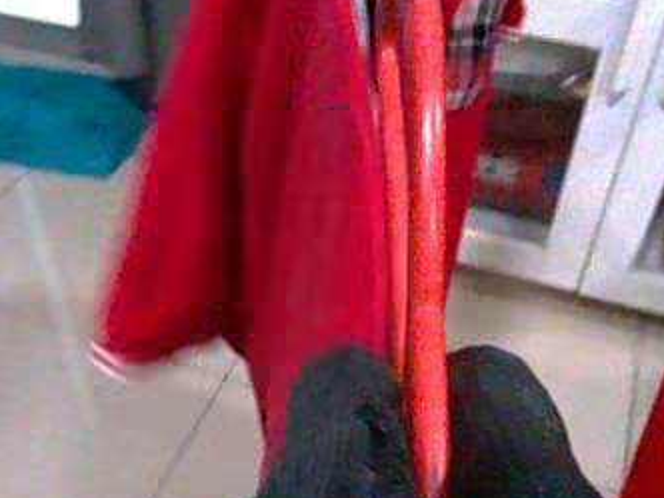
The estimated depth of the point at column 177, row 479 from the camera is 38.5 inches.
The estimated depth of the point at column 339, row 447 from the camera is 2.7 inches.
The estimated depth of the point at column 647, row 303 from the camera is 46.1 inches.
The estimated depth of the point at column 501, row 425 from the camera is 2.9 inches.
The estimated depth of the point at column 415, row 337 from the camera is 3.3 inches.
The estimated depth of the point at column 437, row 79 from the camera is 3.8 inches.
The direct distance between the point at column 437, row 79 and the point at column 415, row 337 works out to 1.3 inches.
